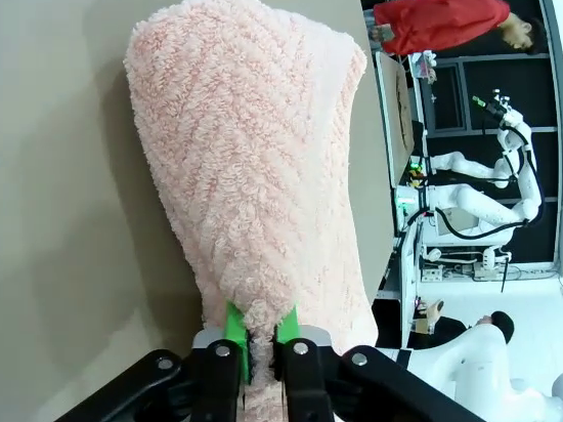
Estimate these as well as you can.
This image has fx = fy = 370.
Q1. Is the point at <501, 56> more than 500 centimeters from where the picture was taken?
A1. no

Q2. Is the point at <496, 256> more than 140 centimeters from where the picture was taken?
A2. yes

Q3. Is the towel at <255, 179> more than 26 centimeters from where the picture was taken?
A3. no

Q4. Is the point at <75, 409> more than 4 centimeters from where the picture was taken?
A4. yes

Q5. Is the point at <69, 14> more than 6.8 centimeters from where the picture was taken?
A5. yes

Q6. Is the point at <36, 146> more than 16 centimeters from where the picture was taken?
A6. no

